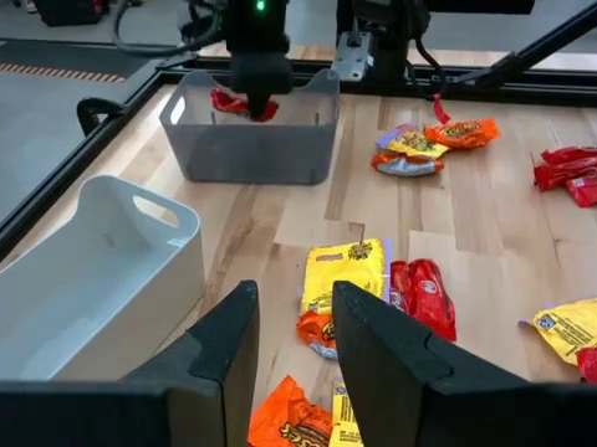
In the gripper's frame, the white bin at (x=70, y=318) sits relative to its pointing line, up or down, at 14.4 cm down.
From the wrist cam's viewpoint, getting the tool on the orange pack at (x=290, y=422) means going down.
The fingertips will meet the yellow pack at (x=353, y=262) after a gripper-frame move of 7.1 cm to the right, 9.4 cm down and 22.5 cm forward.
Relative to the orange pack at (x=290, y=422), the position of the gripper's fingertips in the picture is higher.
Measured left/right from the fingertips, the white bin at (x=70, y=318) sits 18.1 cm to the left.
